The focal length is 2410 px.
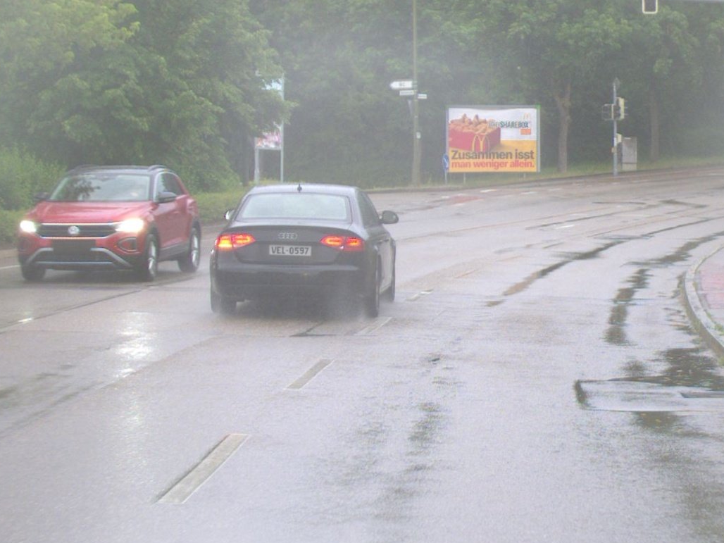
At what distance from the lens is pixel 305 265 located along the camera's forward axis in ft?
79.8

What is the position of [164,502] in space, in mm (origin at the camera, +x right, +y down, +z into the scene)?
(-899, 1044, 11067)

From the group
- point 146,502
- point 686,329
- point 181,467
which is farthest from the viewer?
point 686,329

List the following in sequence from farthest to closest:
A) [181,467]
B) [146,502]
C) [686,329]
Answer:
[686,329]
[181,467]
[146,502]

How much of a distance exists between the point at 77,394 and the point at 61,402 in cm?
85

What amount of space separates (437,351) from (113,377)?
13.1 feet

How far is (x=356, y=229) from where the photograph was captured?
24.3 m

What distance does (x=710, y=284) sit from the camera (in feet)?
101

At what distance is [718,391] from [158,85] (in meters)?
32.9

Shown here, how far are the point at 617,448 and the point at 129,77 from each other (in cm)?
3600

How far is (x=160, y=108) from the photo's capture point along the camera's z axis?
49.6 m

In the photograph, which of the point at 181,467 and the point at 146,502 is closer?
the point at 146,502

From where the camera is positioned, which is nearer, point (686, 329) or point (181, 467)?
point (181, 467)

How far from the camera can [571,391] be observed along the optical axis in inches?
668

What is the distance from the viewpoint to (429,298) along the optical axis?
28432 millimetres

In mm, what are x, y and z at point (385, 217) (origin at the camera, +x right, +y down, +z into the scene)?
(238, -540, 24643)

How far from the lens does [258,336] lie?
21.8 meters

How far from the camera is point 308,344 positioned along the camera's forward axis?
68.5ft

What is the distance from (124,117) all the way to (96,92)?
763 mm

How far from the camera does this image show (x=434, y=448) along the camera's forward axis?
13.3 metres

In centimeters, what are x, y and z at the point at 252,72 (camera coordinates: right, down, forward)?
(-233, -424, 5167)

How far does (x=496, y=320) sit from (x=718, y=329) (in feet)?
7.55
